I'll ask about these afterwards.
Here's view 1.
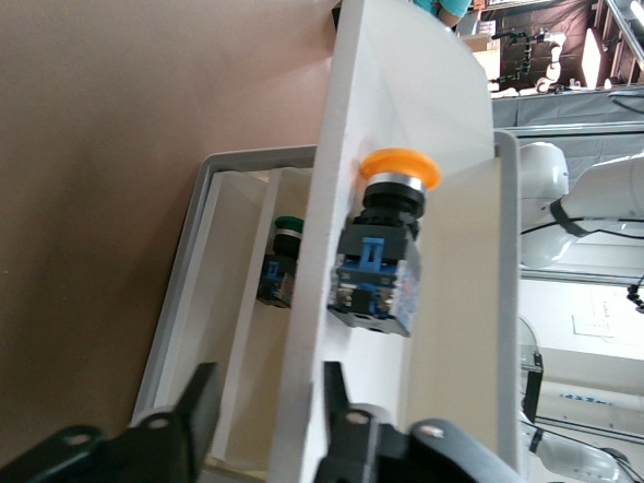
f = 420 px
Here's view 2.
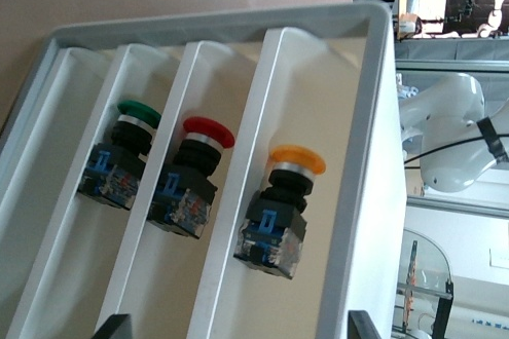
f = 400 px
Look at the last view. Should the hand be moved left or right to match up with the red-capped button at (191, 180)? left
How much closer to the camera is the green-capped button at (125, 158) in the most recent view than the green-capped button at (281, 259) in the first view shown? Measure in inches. 3.1
